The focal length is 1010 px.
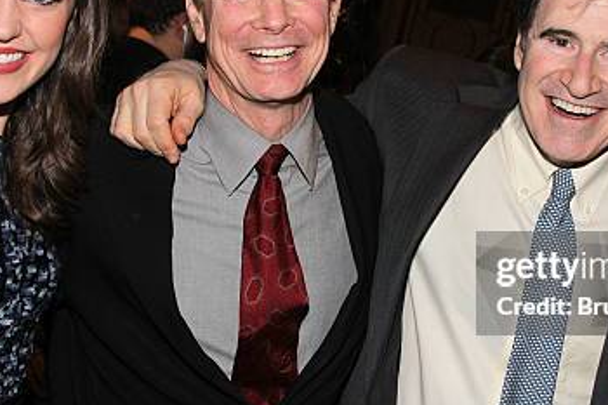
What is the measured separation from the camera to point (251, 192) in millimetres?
2101

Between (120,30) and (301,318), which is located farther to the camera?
(120,30)

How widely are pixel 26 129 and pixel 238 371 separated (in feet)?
2.09

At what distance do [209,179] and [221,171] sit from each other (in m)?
0.03

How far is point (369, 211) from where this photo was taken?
222 cm

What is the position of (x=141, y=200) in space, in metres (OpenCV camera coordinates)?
(-0.32, 0.00, 2.02)

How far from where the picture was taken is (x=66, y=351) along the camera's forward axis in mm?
2162

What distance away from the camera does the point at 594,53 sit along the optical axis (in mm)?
2084

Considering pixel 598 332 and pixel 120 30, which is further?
pixel 120 30

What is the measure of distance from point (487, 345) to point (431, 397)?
17cm

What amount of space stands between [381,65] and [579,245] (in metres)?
0.72

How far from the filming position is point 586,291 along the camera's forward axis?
2125 millimetres

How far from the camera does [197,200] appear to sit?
2080 millimetres

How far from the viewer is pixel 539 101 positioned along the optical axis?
2.14 metres

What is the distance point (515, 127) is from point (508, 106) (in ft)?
0.23

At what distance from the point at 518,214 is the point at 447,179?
0.59 feet

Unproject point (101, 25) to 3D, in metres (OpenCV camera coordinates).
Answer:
(-0.42, -0.37, 2.12)

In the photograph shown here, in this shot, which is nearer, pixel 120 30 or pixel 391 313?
pixel 391 313

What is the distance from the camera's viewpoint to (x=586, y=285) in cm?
213

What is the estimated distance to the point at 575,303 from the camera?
83.4 inches

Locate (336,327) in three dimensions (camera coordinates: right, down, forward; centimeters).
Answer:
(7, 26, 211)
